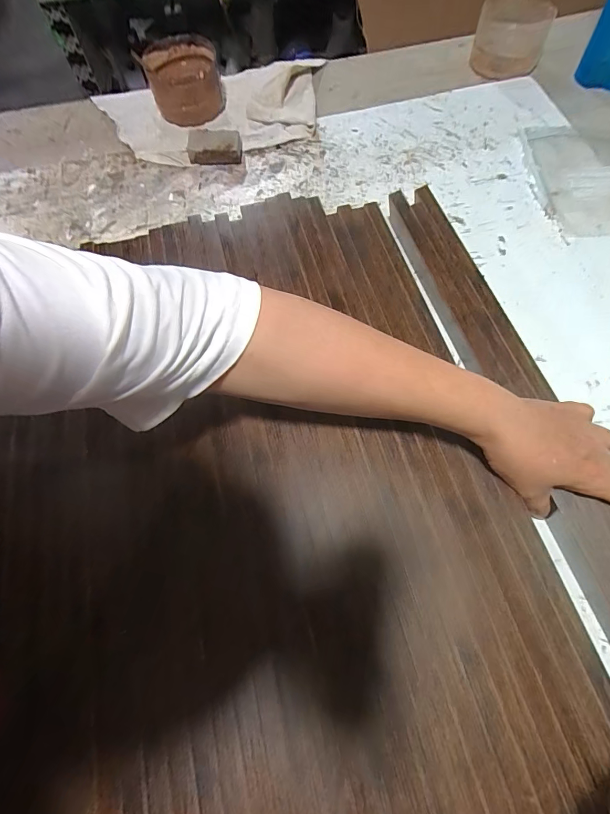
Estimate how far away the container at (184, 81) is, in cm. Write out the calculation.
Edges: (167, 38), (207, 123)
Actual size ≈ 14.2 cm
Size in pixels = √((207 - 167)² + (123 - 38)²) = 94 px
Focal length ≈ 400 px
Depth = focal length · actual size / size in pixels = 400 · 14.2 / 94 = 60.4 cm
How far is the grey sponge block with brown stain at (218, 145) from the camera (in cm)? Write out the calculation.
Edges: (186, 147), (242, 147)
Actual size ≈ 7.8 cm
Size in pixels = 242 - 186 = 56 px
Depth = focal length · actual size / size in pixels = 400 · 7.8 / 56 = 55.7 cm
